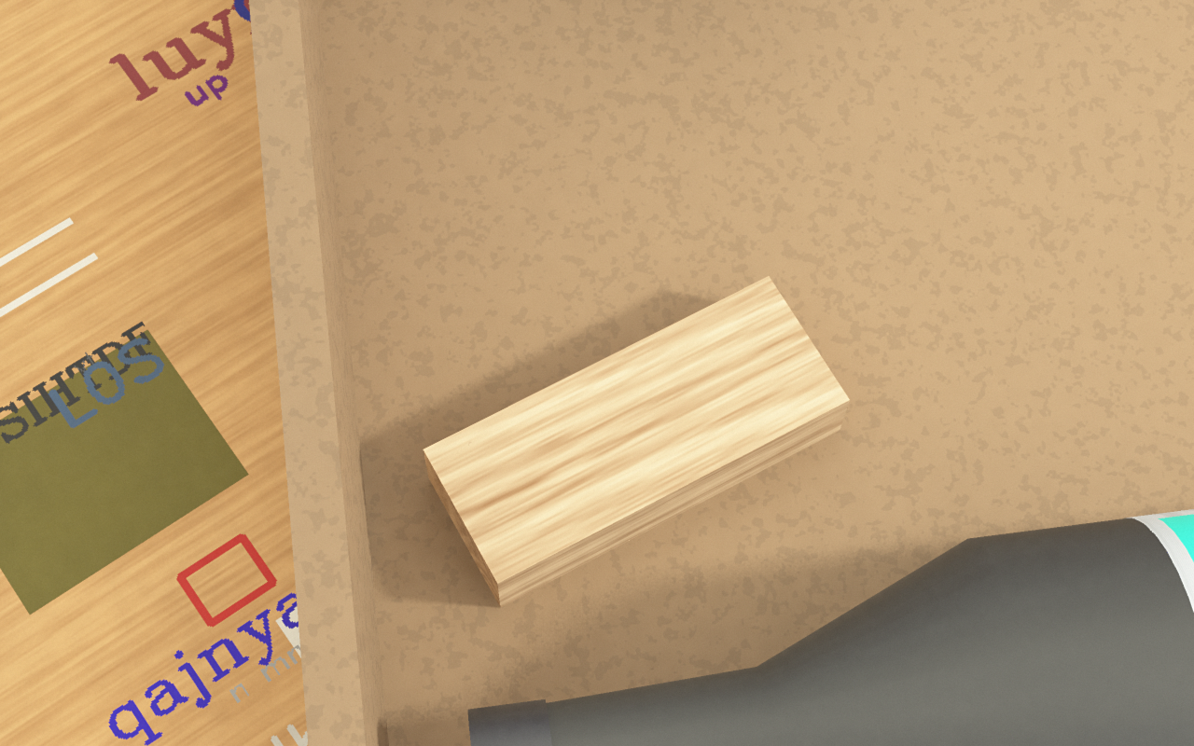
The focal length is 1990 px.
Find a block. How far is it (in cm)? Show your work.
Position in the image: (634, 439)
Edge pixels: (458, 530), (813, 344)
Apparent size = sqrt((813 - 458)**2 + (530 - 344)**2) = 401 px
True size ~ 9.9 cm
Distance from the camera = focal length * true size / apparent size = 1990 * 9.9 / 401 = 49.1 cm
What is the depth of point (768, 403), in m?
0.488
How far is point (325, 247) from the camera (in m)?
0.460
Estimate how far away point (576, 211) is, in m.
0.531
